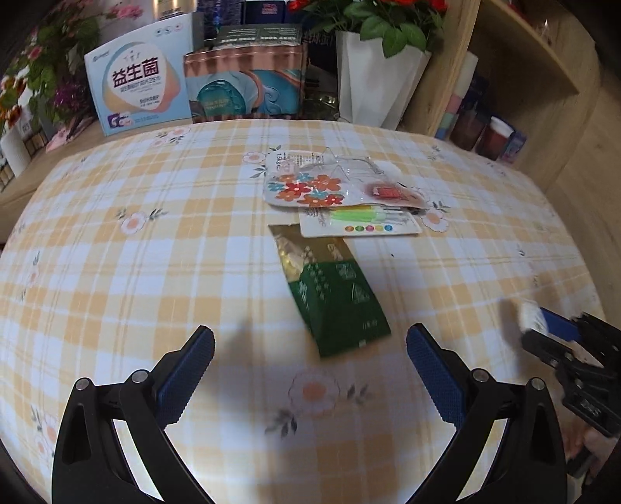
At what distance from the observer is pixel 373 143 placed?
316 mm

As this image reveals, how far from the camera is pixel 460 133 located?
0.431m

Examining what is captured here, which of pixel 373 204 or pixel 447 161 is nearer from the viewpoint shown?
pixel 373 204

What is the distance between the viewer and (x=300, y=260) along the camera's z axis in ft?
0.573

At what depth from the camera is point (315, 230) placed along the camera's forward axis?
19.9 centimetres

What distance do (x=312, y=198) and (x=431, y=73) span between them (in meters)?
0.376

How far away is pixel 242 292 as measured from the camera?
164 mm

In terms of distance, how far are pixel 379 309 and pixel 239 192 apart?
16.6 cm

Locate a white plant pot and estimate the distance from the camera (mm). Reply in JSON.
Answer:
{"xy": [373, 78], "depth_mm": 303}

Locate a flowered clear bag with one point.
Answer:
(311, 190)

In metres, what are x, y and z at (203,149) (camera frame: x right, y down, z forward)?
(-0.137, -0.140, 0.265)

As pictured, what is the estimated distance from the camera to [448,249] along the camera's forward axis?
21.2 cm

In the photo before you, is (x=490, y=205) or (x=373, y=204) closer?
(x=373, y=204)

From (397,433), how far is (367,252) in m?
0.144

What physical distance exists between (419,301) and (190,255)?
18.8cm

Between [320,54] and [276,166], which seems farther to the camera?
[320,54]

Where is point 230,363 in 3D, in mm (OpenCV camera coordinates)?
(-50, 67, 135)

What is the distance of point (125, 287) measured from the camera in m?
0.151

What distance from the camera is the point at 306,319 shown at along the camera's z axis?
154 millimetres
